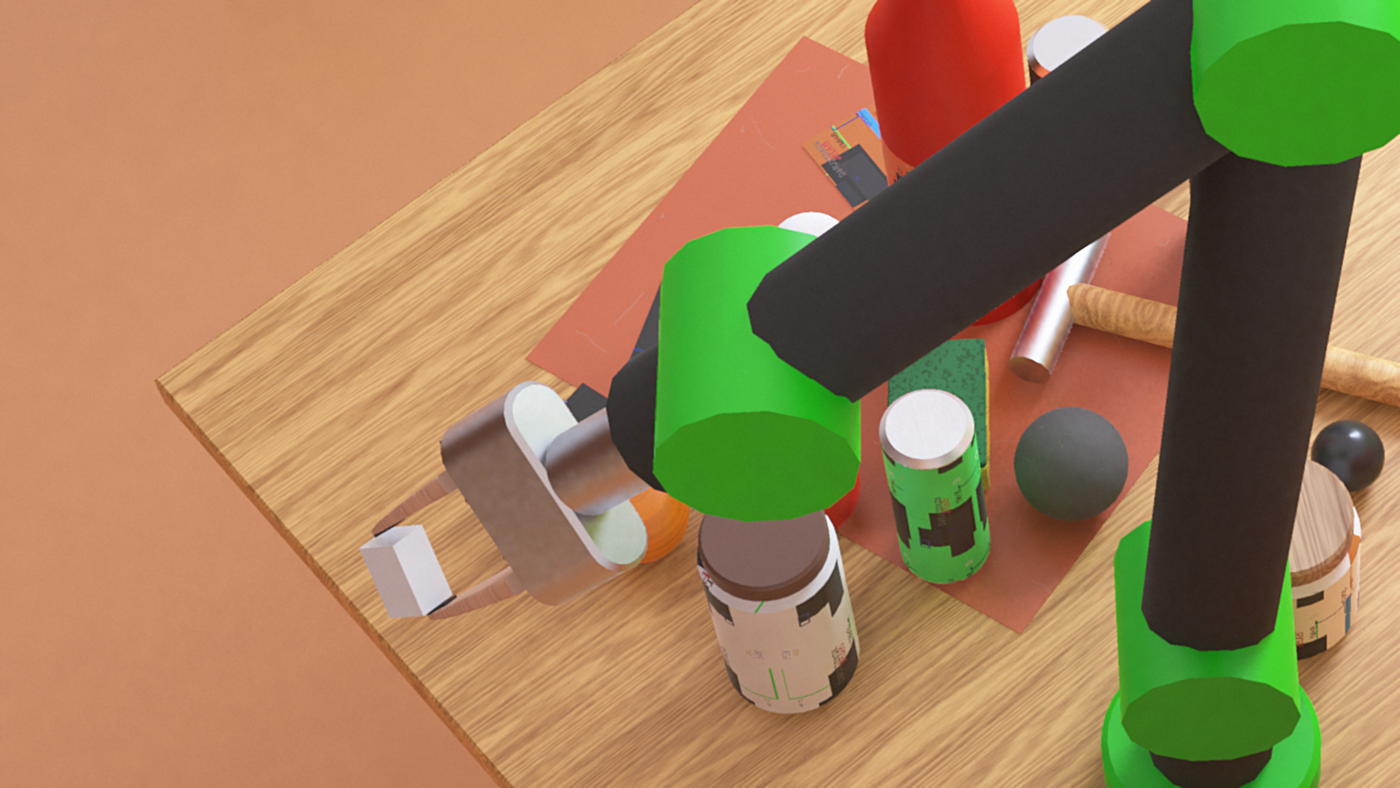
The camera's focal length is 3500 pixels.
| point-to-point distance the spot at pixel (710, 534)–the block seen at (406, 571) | 0.21 meters |
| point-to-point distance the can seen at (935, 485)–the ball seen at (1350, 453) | 0.25 meters |
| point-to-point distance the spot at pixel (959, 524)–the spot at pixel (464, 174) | 0.46 meters |
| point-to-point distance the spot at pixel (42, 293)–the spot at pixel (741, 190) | 1.25 meters |
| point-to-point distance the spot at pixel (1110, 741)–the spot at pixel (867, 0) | 0.59 meters |
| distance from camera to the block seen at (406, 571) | 1.79 meters |
